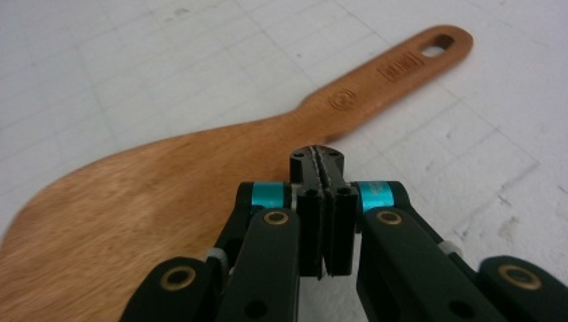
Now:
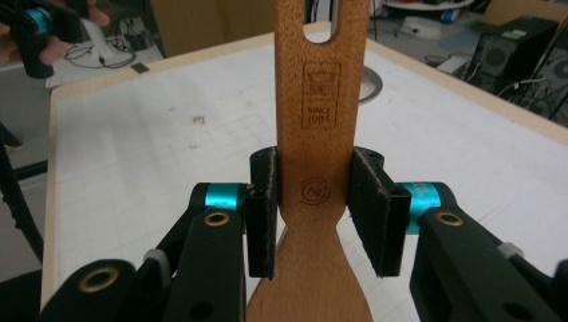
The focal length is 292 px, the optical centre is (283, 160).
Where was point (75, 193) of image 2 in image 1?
out of view
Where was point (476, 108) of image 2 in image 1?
out of view
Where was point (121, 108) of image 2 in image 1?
out of view
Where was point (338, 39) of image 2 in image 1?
moved
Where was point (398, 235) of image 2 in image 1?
on the gripper
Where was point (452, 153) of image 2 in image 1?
out of view
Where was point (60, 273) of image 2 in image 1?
out of view
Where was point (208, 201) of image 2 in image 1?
on the gripper
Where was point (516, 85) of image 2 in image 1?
out of view
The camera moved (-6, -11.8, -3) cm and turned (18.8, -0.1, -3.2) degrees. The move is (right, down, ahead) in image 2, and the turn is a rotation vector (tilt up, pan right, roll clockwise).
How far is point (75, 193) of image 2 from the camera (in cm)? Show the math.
Same point in image 1: out of view, so can't triangulate
Estimated depth ≈ 29.8 cm
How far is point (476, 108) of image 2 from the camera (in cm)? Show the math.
Same point in image 1: out of view, so can't triangulate
Estimated depth ≈ 38.4 cm
